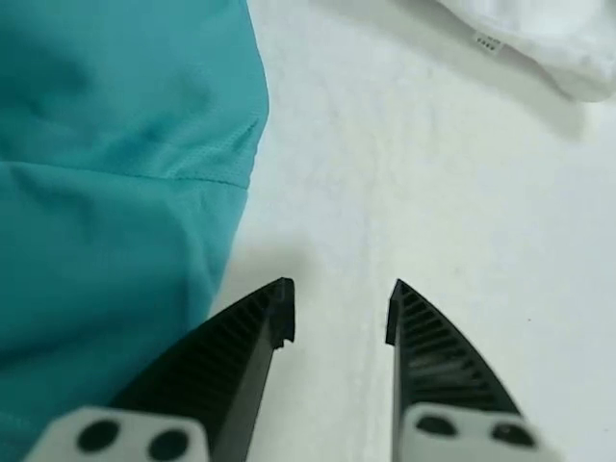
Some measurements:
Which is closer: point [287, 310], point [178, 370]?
point [178, 370]
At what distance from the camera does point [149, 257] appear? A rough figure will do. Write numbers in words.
one hundred thirty-seven millimetres
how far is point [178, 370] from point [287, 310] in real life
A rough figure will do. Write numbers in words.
thirty-nine millimetres
